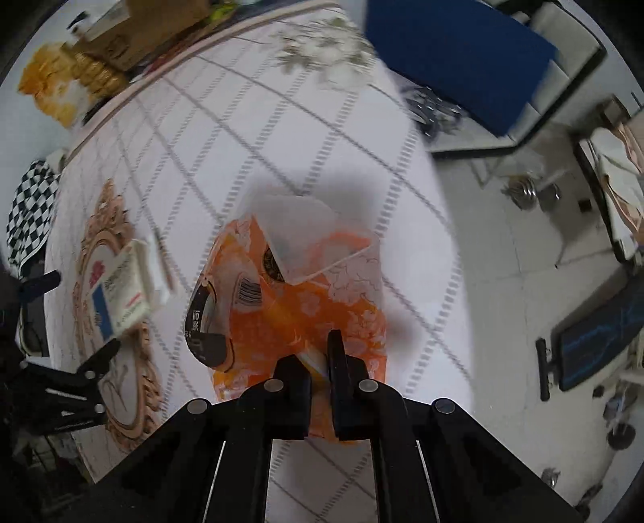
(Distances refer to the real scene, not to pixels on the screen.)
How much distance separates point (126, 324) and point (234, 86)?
0.916ft

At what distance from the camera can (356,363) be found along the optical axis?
0.291ft

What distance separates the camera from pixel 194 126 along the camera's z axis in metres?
0.214

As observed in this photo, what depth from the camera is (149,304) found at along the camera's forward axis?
0.191 m

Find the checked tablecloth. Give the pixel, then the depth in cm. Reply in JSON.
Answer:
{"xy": [226, 133], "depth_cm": 20.2}

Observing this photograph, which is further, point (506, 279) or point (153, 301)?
point (506, 279)

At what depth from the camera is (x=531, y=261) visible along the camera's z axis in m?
0.738

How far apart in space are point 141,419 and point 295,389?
0.267 m

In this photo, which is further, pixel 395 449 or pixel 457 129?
pixel 457 129

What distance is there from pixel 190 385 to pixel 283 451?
0.099 metres

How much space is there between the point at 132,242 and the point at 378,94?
0.270m

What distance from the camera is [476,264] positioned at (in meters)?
0.789

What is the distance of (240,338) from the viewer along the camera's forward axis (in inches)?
4.27

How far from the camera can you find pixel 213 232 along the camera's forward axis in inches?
7.55

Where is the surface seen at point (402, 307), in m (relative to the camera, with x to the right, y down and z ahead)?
(0.054, 0.022, 0.156)

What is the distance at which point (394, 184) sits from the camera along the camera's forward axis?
0.165m

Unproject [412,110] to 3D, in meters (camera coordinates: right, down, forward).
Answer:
(0.216, -0.378, 0.456)

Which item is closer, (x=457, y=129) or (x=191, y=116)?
(x=191, y=116)
